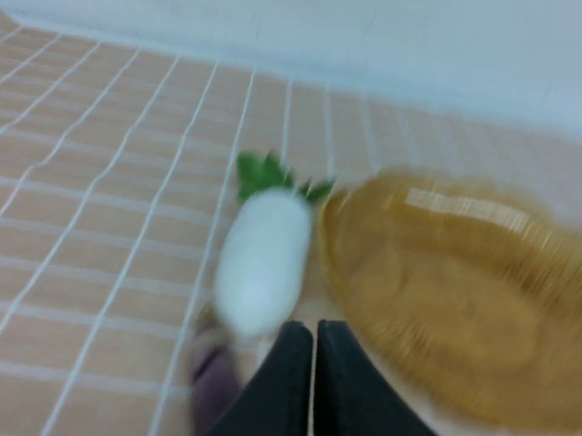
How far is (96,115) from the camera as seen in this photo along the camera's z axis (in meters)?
0.52

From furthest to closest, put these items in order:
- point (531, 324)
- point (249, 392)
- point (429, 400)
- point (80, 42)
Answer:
point (80, 42) > point (531, 324) > point (429, 400) > point (249, 392)

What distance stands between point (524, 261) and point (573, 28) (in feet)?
1.34

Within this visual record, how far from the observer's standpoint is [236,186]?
1.523 ft

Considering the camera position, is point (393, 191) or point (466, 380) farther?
point (393, 191)

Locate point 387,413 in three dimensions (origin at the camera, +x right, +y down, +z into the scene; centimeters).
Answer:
(1.4, 2.8, 7.9)

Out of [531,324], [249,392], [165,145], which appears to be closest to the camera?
[249,392]

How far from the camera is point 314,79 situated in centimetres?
74.3

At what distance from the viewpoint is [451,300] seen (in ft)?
1.28

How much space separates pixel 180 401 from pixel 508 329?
22.9 centimetres

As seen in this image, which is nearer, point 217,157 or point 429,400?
point 429,400

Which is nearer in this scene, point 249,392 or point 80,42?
point 249,392

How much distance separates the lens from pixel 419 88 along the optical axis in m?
0.75

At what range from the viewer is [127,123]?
522 millimetres

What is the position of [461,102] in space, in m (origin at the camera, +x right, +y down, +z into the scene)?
(0.235, -0.161, 0.756)

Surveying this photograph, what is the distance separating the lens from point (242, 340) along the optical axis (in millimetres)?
324

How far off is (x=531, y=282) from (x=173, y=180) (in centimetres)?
29.8

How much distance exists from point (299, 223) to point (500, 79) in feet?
1.66

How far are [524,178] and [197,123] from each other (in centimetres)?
37.5

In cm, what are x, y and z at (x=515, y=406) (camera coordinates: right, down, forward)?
(13.1, 11.0, 31.8)

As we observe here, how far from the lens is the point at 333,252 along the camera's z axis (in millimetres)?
385

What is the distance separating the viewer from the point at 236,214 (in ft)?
1.41

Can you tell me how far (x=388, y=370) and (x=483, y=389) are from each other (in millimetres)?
59
